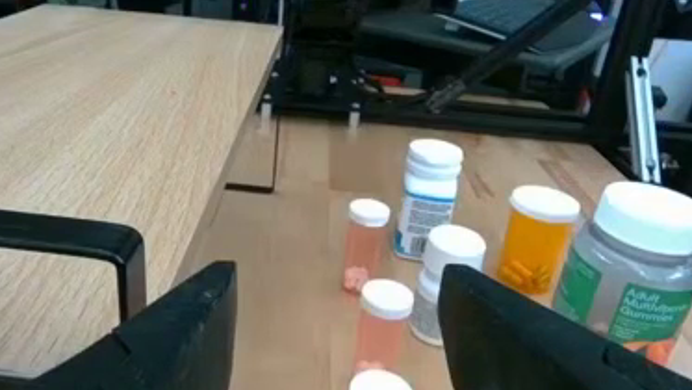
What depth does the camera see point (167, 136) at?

approximately 9.6 inches

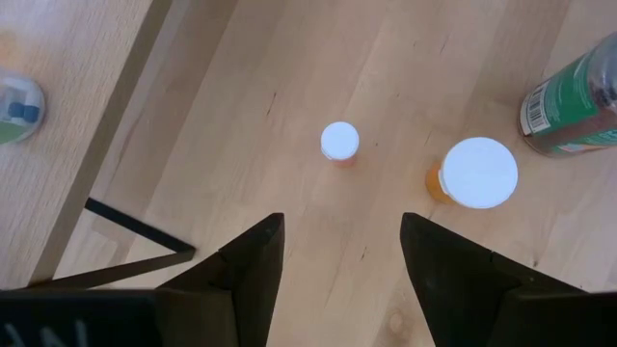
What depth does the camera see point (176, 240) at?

approximately 11.2 inches

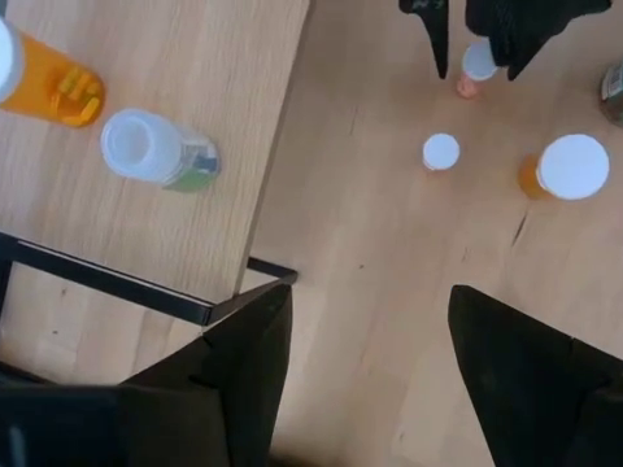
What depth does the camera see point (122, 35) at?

approximately 10.2 inches

